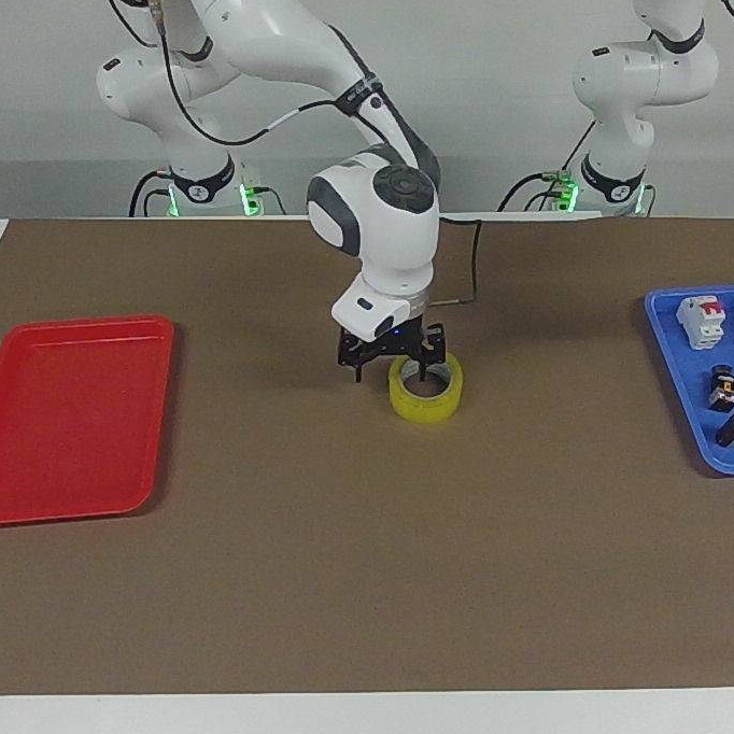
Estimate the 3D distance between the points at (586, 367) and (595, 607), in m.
0.37
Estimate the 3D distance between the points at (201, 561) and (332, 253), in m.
0.58
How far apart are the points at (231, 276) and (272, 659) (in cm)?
63.7
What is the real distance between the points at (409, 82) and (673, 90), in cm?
76.5
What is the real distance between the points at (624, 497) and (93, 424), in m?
0.78
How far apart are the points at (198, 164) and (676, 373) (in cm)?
91.8
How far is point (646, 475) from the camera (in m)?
0.95
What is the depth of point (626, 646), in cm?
81.4
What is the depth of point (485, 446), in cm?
97.2
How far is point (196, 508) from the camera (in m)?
0.91
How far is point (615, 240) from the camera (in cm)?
121.6
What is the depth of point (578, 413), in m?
1.01
